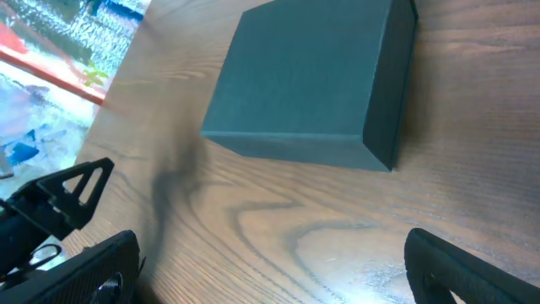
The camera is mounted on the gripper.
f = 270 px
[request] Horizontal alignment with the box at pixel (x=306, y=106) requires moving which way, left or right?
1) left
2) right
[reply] 2
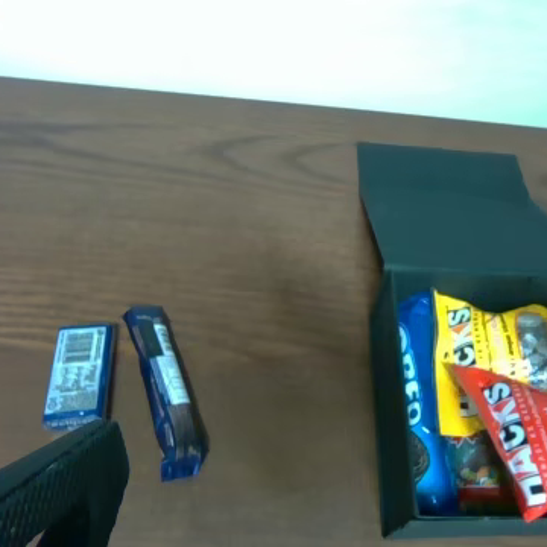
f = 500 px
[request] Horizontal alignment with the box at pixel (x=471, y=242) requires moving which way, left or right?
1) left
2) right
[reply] 2
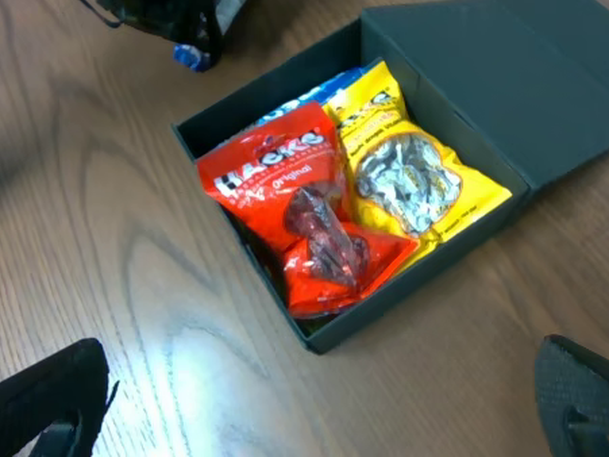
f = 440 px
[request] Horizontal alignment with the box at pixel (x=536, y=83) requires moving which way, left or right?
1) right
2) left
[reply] 1
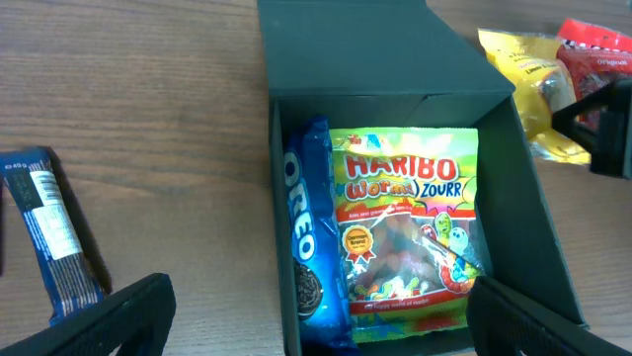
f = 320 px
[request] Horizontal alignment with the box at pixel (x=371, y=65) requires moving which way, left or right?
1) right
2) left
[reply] 1
